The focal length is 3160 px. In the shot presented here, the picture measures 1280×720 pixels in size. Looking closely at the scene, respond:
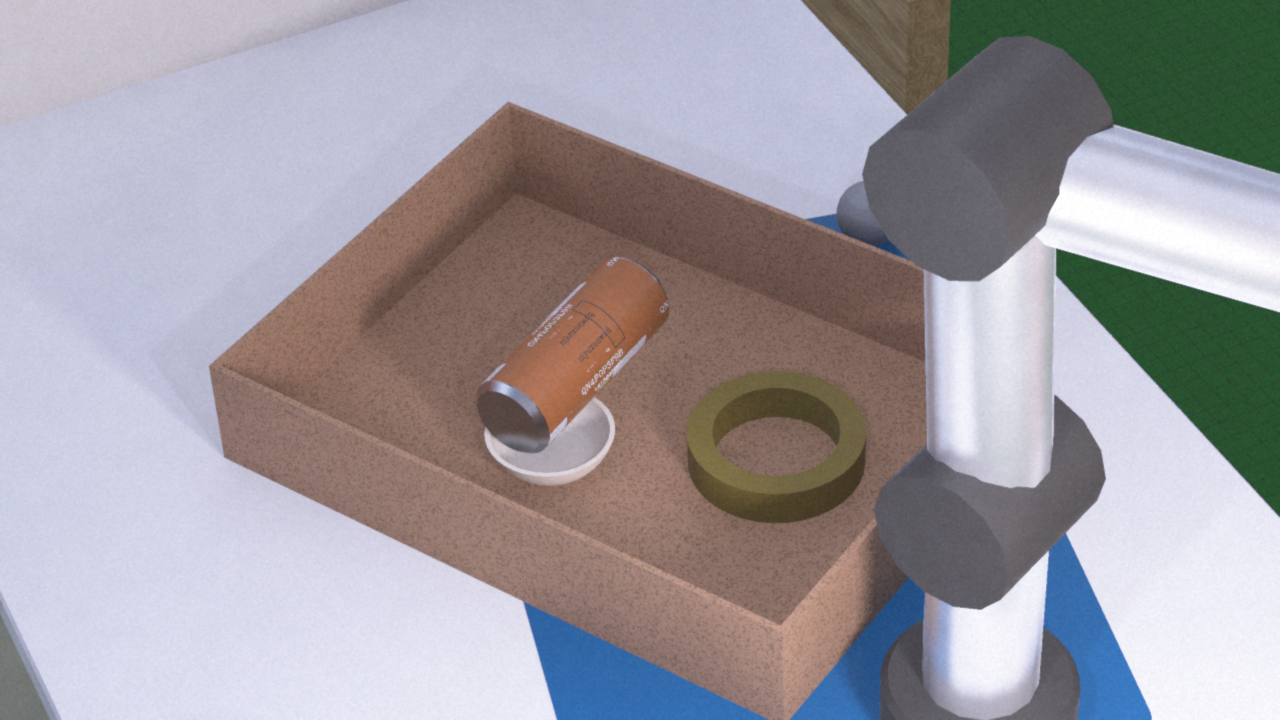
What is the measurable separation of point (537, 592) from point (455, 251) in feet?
1.058

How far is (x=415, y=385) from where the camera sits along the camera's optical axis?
76.84 inches

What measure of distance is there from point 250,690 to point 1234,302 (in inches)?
68.51

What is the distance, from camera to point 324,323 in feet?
6.387

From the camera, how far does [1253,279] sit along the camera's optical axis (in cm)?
149.7

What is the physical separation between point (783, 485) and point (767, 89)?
417 mm

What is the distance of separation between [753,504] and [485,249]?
30.4 centimetres

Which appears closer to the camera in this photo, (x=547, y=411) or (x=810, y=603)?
(x=810, y=603)

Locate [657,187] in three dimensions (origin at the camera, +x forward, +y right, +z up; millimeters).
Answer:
(2002, 11, 109)

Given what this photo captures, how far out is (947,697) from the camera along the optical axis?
1.691 meters

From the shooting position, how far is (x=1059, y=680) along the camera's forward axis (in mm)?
1710

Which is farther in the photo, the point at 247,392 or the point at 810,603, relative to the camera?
the point at 247,392

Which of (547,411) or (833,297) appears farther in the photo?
(833,297)

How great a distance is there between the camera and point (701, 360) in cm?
196.0

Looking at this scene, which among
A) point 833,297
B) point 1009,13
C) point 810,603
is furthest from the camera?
point 1009,13

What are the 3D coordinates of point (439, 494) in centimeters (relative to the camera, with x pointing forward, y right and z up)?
(180.2, -11.4, -7.7)

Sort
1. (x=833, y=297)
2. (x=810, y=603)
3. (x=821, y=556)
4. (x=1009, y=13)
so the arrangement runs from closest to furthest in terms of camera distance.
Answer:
(x=810, y=603)
(x=821, y=556)
(x=833, y=297)
(x=1009, y=13)

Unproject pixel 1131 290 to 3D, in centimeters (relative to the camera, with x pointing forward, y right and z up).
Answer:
(330.0, 51.3, 7.2)

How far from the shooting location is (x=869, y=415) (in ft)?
6.291

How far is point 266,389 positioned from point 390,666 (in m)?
0.185

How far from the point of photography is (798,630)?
5.598 feet

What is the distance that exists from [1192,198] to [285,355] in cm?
65.4

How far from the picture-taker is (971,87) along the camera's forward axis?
145.9 cm
